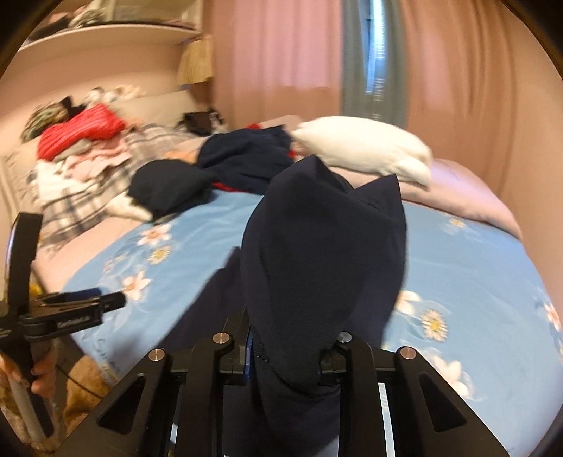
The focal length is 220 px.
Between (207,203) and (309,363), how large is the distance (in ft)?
2.21

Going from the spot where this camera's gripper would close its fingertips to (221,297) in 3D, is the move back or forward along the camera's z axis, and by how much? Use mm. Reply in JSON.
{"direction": "forward", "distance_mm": 207}

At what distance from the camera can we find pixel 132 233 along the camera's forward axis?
54.2 centimetres

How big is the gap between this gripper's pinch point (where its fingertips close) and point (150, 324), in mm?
313

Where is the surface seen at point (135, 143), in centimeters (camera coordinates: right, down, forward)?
(-66.9, -45.3, 75.6)

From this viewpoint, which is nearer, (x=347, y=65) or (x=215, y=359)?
(x=215, y=359)

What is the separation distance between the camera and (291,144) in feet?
2.57

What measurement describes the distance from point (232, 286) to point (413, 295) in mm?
343

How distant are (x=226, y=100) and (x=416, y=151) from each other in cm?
140.8

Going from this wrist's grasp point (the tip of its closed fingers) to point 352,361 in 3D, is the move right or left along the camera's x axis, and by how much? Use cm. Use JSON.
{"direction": "right", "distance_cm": 2.4}

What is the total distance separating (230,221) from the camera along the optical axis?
0.59m

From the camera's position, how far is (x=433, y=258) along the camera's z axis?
440 millimetres

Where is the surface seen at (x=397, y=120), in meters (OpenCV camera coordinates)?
(0.745, -0.777, 1.089)

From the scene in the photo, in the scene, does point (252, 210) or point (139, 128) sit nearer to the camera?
point (252, 210)

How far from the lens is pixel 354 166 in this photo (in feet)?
2.34

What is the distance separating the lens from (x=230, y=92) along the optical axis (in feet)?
4.36

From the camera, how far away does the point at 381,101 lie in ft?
3.47

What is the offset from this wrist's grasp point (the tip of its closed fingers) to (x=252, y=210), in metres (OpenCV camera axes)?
(-0.088, -0.129, 0.509)

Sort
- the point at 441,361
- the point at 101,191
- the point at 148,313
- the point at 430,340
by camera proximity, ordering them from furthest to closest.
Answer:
the point at 101,191
the point at 148,313
the point at 430,340
the point at 441,361

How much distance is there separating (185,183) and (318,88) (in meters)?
1.15

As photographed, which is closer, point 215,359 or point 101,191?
point 215,359

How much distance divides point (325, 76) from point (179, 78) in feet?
3.64

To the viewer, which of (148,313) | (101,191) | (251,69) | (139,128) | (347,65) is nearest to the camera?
(148,313)

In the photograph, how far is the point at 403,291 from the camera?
1.219 ft

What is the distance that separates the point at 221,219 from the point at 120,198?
42.7cm

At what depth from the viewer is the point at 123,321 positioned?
305 millimetres

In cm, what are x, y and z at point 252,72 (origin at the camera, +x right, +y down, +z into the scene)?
(-20.8, -122.1, 120.1)
